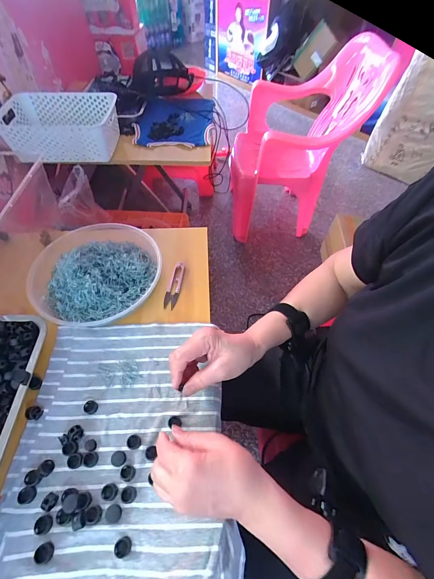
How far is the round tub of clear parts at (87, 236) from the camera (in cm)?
48.2
